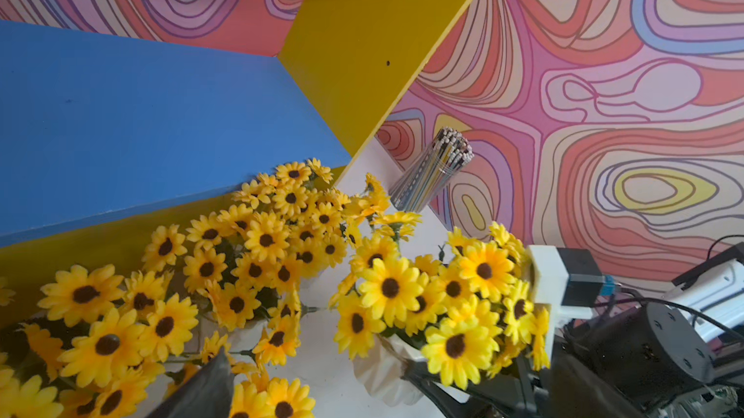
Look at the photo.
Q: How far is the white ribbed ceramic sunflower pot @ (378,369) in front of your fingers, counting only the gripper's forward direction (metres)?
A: 0.108 m
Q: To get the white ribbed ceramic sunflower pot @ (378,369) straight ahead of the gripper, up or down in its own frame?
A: down
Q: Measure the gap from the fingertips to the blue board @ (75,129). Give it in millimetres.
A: 310 mm
